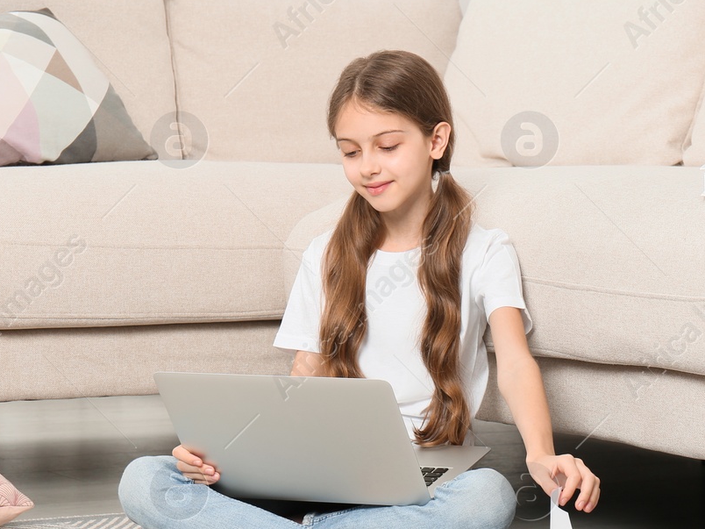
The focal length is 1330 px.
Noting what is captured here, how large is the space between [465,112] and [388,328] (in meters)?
1.00

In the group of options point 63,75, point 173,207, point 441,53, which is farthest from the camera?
point 441,53

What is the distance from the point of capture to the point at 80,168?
2161 millimetres

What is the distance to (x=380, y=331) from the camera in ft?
5.71

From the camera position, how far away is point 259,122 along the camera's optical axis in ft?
9.11

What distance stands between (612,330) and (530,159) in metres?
0.91

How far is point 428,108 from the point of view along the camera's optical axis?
1.73m

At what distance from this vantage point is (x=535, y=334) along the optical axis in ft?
5.60

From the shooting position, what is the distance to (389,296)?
5.71ft

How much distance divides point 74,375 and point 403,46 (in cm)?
116

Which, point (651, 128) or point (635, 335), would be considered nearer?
point (635, 335)

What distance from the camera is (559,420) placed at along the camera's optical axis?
1.75 metres

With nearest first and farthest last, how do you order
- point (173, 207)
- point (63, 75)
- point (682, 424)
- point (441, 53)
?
1. point (682, 424)
2. point (173, 207)
3. point (63, 75)
4. point (441, 53)

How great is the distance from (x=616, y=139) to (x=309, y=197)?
564mm

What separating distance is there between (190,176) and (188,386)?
696mm

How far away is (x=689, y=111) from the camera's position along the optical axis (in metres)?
2.31

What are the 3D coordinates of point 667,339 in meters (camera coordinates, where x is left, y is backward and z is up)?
(-0.37, -1.55, -0.09)

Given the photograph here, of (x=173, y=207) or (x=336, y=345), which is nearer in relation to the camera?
(x=336, y=345)

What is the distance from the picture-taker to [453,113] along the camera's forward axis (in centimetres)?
268

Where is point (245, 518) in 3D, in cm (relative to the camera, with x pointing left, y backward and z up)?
(12, -152, -29)

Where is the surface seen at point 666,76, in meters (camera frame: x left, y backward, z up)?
(-0.55, -2.33, 0.33)

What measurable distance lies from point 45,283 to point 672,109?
1.10 metres

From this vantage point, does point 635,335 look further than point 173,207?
No
